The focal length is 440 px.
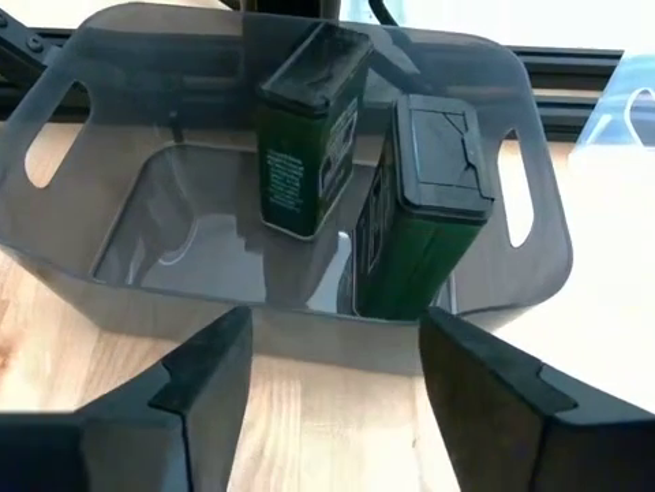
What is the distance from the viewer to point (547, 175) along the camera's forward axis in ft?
0.516

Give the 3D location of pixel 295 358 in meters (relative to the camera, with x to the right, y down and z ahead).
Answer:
(-0.014, 0.049, 0.193)

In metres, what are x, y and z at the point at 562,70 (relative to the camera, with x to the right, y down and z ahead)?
(0.156, -0.117, 0.306)

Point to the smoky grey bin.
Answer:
(74, 260)

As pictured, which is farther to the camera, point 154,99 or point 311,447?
point 154,99

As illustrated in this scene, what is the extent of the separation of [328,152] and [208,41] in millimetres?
89

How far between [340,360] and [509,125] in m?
0.120

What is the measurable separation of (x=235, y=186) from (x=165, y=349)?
3.89 inches

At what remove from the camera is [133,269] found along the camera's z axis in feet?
0.698

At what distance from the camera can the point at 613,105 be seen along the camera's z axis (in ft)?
0.786

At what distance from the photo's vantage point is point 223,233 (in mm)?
229

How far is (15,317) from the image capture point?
19.4cm

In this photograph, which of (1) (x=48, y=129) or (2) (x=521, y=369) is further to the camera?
(1) (x=48, y=129)

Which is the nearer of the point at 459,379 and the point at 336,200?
the point at 459,379

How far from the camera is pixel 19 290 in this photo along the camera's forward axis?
0.662 ft

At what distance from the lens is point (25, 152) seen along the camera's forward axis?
0.159 meters

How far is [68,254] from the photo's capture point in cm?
19.0

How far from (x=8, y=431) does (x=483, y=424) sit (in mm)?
71
